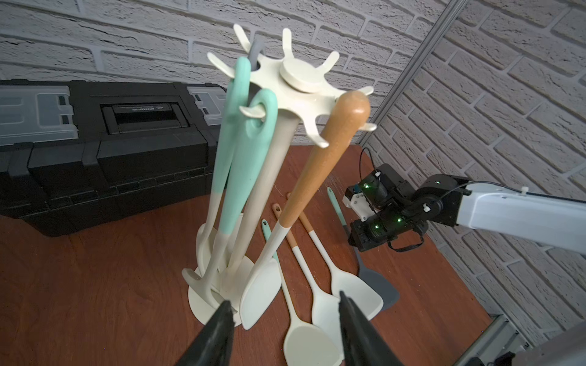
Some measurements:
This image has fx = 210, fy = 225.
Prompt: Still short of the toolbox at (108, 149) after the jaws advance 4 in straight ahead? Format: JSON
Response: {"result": true}

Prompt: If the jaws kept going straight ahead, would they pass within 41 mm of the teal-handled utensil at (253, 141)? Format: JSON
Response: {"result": false}

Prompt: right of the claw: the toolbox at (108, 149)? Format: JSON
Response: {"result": false}

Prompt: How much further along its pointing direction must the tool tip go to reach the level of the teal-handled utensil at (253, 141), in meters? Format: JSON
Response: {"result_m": 0.04}

